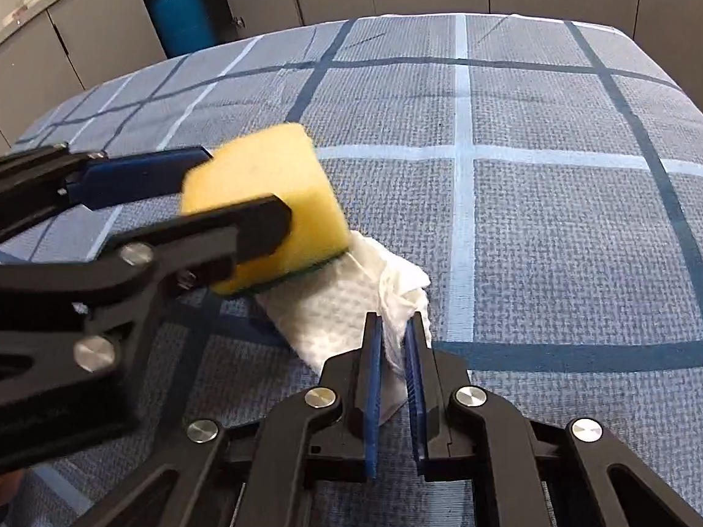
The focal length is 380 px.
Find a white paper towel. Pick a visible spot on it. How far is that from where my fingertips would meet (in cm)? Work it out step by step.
Where the fingertips would meet: at (391, 336), depth ≈ 12.9 cm
White paper towel: at (320, 309), depth ≈ 12.4 cm
Ahead = object depth - fingertip depth = 12.4 - 12.9 = -0.5 cm
Right of the fingertips ≈ -2.4 cm
Down from the fingertips ≈ -1.1 cm
Distance = √(ahead² + right² + down²) = √((-0.5)² + (-2.4)² + (-1.1)²) = 2.7 cm
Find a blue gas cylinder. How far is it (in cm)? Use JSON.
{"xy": [180, 18], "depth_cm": 137.6}
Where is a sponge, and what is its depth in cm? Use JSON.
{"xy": [276, 159], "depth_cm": 12.7}
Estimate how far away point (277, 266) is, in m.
0.117
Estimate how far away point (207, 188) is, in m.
0.121
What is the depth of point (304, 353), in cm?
11.9
